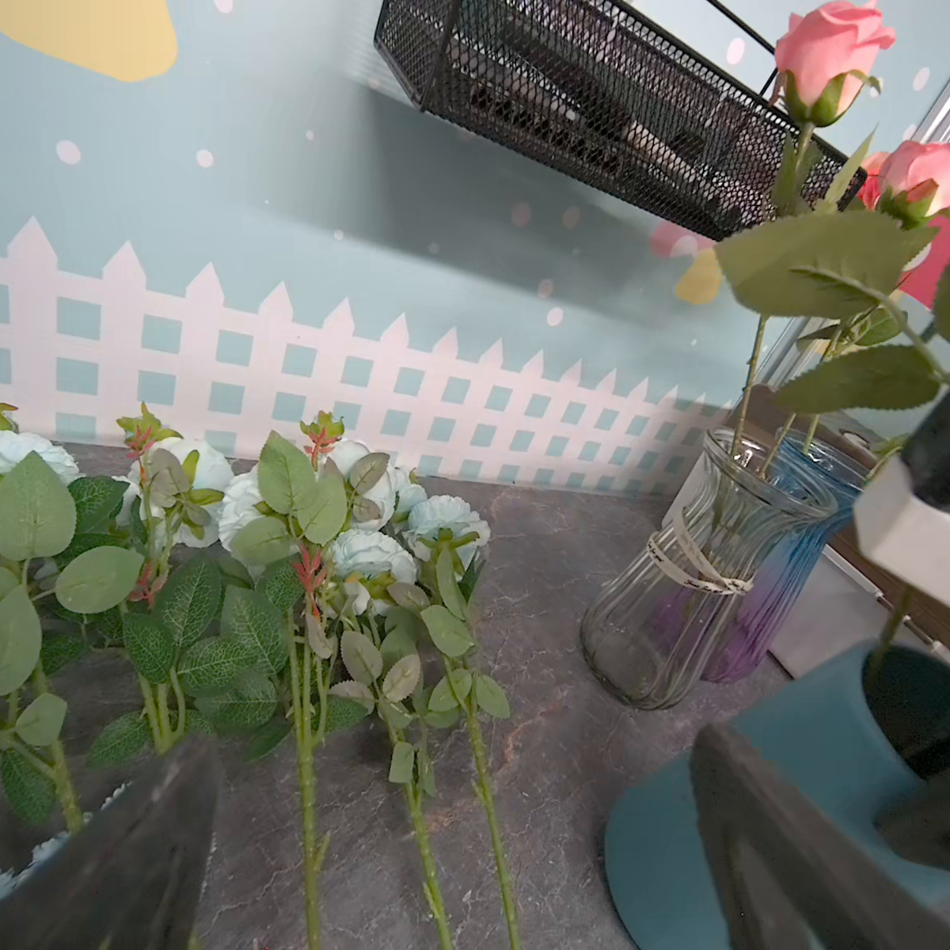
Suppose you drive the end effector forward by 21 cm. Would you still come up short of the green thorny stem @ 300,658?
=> no
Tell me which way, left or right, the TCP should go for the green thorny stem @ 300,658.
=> left
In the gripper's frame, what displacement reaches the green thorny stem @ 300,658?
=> left by 9.0 cm, down by 15.0 cm, forward by 16.7 cm
